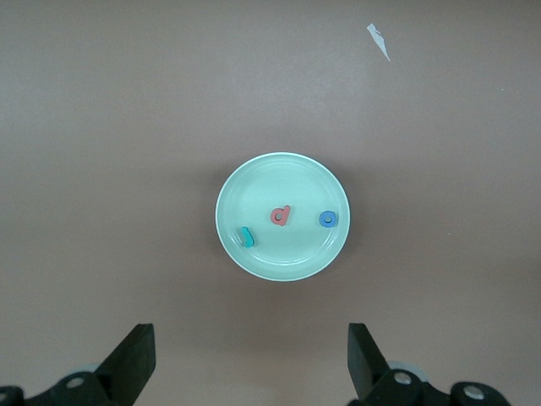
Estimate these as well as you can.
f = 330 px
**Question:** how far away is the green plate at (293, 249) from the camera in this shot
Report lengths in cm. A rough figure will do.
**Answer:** about 51 cm

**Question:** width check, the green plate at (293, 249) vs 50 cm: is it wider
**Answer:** nope

